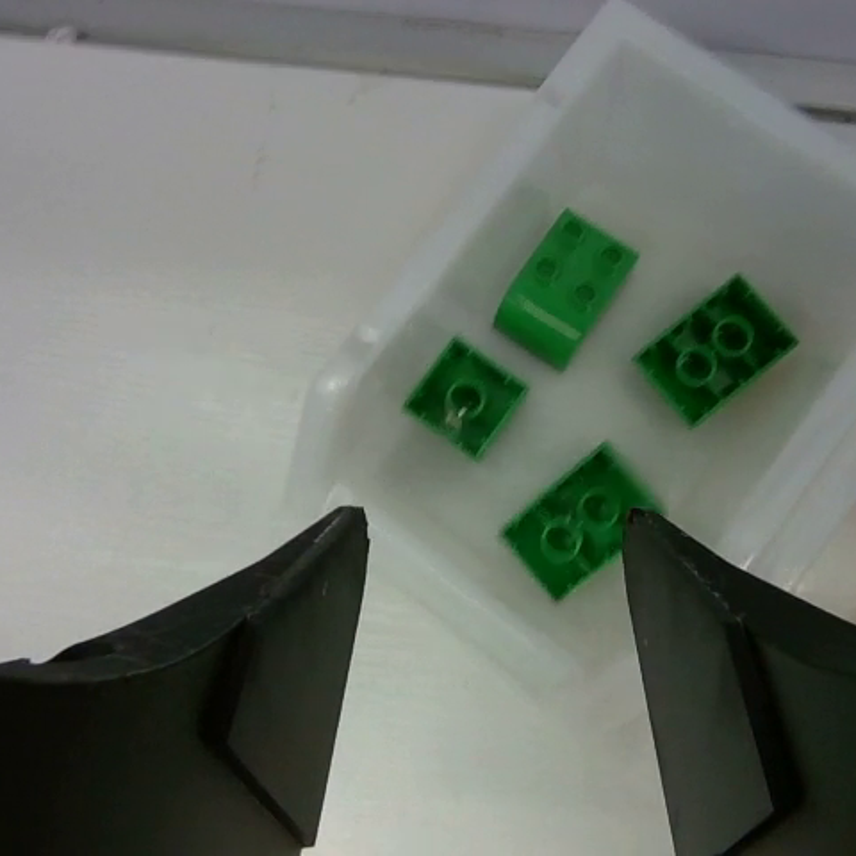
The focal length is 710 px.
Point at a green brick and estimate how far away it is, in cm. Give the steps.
Location: (562, 289)
Edge pixels: (524, 345), (602, 232)
Span in the image = √((602 - 524)² + (345 - 232)²) = 137 px
Real span ≈ 4.7 cm
Depth = focal length × real span / span in the image = 710 × 4.7 / 137 = 24.4 cm
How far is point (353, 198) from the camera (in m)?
0.272
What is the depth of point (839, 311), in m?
0.224
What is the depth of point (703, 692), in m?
0.091
